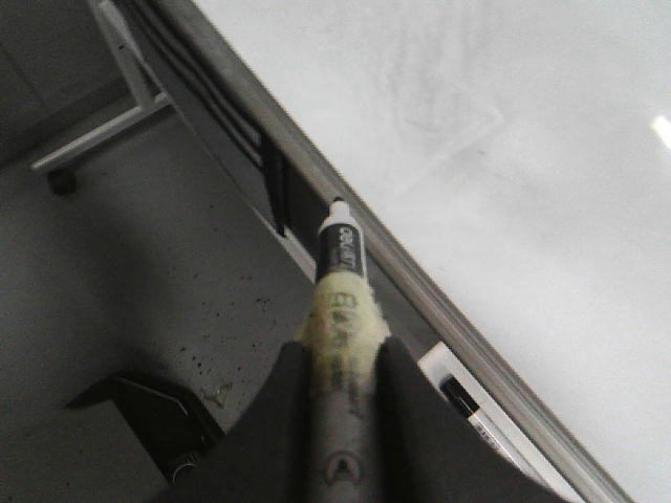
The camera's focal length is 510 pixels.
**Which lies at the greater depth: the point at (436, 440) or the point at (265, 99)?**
the point at (265, 99)

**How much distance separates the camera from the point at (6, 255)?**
117.3 centimetres

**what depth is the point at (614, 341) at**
23.8 centimetres

